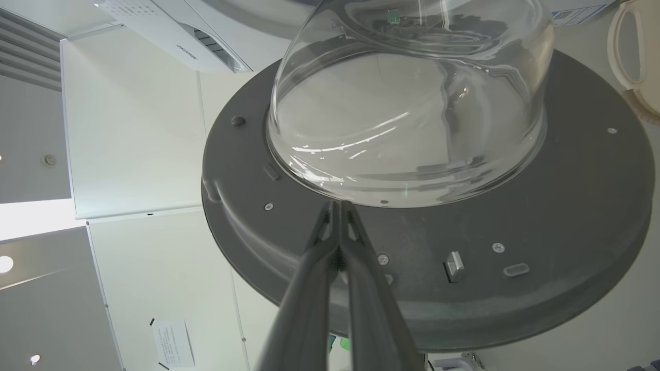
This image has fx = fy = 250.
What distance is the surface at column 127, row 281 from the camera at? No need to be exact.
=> 92 cm
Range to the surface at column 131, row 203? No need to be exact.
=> 89 cm
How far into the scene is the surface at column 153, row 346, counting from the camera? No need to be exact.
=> 94 cm
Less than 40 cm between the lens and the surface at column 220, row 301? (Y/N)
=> N
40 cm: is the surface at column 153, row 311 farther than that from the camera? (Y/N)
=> Y
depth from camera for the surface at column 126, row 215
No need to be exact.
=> 90 cm
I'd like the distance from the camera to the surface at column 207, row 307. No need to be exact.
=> 91 cm
